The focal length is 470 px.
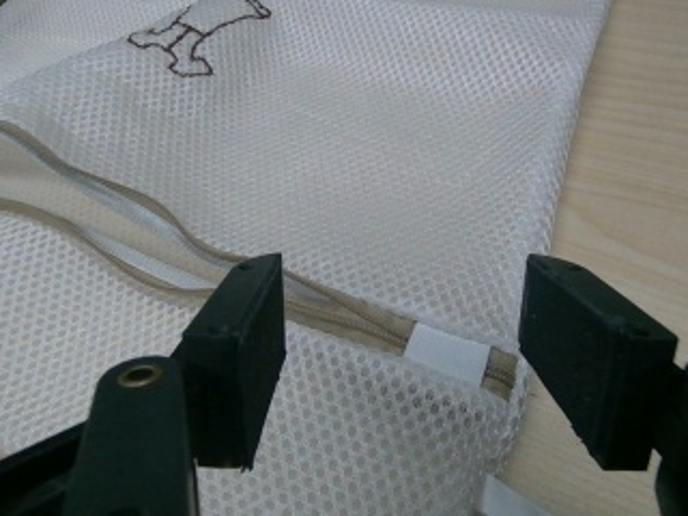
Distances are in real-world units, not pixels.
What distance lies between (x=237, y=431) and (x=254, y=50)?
0.744 ft

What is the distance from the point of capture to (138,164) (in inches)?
8.01

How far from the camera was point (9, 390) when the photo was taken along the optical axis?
0.534ft

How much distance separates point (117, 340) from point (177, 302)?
2.4 cm

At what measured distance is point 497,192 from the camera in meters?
0.184

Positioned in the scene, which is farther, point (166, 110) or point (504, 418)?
point (166, 110)

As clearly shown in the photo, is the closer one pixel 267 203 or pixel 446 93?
pixel 267 203

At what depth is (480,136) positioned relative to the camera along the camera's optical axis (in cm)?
20.2

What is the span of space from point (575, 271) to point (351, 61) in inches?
7.45

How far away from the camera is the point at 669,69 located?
0.219 meters

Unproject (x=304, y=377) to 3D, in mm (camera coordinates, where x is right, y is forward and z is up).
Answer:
(-12, 146, -37)

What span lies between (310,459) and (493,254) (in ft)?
0.303

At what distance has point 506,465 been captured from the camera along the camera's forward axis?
134 mm

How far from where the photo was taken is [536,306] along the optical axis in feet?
0.309

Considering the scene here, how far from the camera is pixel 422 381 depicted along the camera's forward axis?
0.137 metres

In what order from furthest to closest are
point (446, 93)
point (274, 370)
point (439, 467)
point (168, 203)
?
point (446, 93)
point (168, 203)
point (439, 467)
point (274, 370)

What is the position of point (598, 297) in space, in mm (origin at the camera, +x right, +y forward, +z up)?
(44, 79, -7)
